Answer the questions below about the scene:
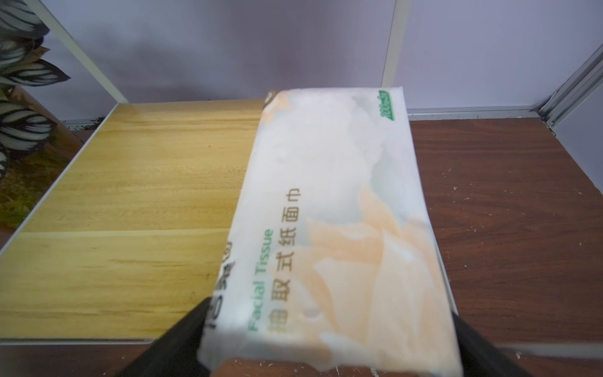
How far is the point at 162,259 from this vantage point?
136mm

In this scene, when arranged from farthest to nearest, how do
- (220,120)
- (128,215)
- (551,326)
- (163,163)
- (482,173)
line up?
(482,173), (551,326), (220,120), (163,163), (128,215)

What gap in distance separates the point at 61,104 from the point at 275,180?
2.061 feet

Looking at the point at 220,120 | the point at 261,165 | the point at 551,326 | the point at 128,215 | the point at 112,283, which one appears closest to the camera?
the point at 261,165

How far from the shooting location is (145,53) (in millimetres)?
374

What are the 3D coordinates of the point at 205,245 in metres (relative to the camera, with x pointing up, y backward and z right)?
(-0.035, -0.139, -0.070)

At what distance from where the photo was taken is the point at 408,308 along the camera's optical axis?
67 mm

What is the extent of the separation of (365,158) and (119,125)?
250mm

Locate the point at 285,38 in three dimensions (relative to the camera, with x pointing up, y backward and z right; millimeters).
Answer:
(239, -359, -42)

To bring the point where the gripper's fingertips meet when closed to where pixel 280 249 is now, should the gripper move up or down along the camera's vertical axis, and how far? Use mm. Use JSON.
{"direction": "up", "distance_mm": 30}

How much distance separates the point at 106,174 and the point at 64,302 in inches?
3.73

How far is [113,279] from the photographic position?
0.427ft

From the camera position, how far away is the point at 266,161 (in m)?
0.103

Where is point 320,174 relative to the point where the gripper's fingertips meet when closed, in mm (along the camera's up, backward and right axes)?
(57, -2, 0)

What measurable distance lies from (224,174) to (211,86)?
33.5cm

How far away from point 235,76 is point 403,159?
16.06 inches

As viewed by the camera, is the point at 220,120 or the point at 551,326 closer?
the point at 220,120

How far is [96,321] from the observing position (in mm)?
117

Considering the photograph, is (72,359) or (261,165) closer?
(261,165)

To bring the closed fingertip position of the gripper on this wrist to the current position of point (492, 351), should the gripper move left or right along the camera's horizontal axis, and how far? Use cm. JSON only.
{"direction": "right", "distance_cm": 5.0}

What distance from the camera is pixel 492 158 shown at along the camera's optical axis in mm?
383

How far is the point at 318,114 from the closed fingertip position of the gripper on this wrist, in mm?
93

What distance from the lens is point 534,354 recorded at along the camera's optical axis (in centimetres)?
23.3

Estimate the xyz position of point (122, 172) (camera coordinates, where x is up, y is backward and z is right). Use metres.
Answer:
(0.013, -0.178, -0.159)

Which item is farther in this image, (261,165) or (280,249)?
(261,165)

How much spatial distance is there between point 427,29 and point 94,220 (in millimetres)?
484

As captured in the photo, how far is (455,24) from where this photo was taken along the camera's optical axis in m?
0.344
